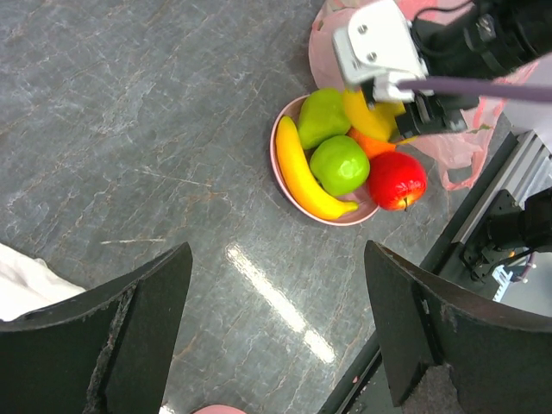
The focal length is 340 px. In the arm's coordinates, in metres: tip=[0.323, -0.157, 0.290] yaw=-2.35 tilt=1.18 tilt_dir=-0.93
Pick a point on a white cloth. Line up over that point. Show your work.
White cloth: at (29, 286)
Spot straight below the gripper: (197, 283)
Gap right in the picture ≈ -0.162 m
Gap up in the picture ≈ -0.008 m
Picture right, in the arm's axes = (cos(yaw), sin(yaw)) = (cos(-2.35), sin(-2.35)) = (-0.703, -0.711)
Picture up, in the arm's axes = (-sin(yaw), cos(yaw)) = (0.711, -0.703)
Move = gap right × picture right + gap up × picture up = -0.162 × (-0.703, -0.711) + (-0.008) × (0.711, -0.703) = (0.108, 0.121) m
Goal = tip + move = (0.323, -0.157) + (0.108, 0.121) = (0.431, -0.036) m
Distance to move = √(0.108² + 0.121²) = 0.162 m
Lined up to begin with (within 0.02 m)? 0.162 ≥ 0.02, so no
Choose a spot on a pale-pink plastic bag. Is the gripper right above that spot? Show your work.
Pale-pink plastic bag: at (462, 150)
Spot straight below the gripper: (197, 283)
Gap right in the picture ≈ 0.333 m
Gap up in the picture ≈ 0.178 m
Picture right, in the arm's axes = (cos(yaw), sin(yaw)) = (cos(-2.35), sin(-2.35)) = (-0.703, -0.711)
Picture up, in the arm's axes = (-sin(yaw), cos(yaw)) = (0.711, -0.703)
Move = gap right × picture right + gap up × picture up = 0.333 × (-0.703, -0.711) + 0.178 × (0.711, -0.703) = (-0.108, -0.362) m
Goal = tip + move = (0.323, -0.157) + (-0.108, -0.362) = (0.215, -0.519) m
Distance to move = √((-0.108)² + (-0.362)²) = 0.378 m
Lined up (within 0.02 m)? 0.378 ≥ 0.02, so no
